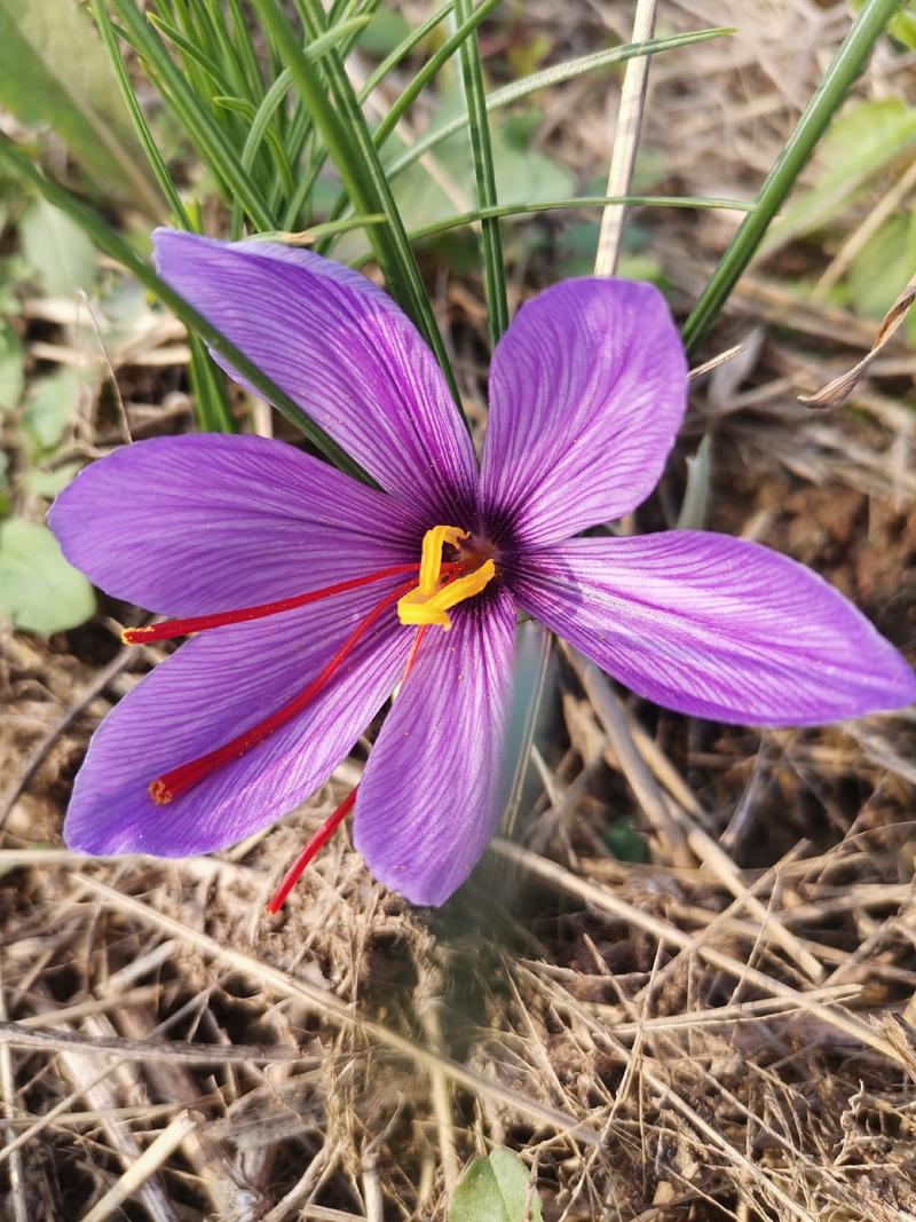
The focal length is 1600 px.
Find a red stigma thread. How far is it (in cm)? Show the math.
Location: (255, 612)
Endpoints: (124, 640), (417, 569)
Apparent size = √((417 − 124)² + (640 − 569)²) = 301 px
Real size ≈ 2.6 cm
Depth = focal length × real size / apparent size = 1600 × 2.6 / 301 = 13.8 cm
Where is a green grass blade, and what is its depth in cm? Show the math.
Location: (510, 214)
Endpoints: (257, 236), (751, 203)
Apparent size = √((751 − 257)² + (236 − 203)²) = 495 px
Real size ≈ 4.4 cm
Depth = focal length × real size / apparent size = 1600 × 4.4 / 495 = 14.2 cm
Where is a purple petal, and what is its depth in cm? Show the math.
Location: (223, 523)
Endpoints: (48, 520), (421, 527)
Apparent size = √((421 − 48)² + (527 − 520)²) = 373 px
Real size ≈ 3.3 cm
Depth = focal length × real size / apparent size = 1600 × 3.3 / 373 = 14.2 cm
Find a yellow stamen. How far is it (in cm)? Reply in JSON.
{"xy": [433, 585], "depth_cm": 14.4}
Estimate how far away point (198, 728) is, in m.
0.146
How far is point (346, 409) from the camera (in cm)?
14.5
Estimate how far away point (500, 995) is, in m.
0.168
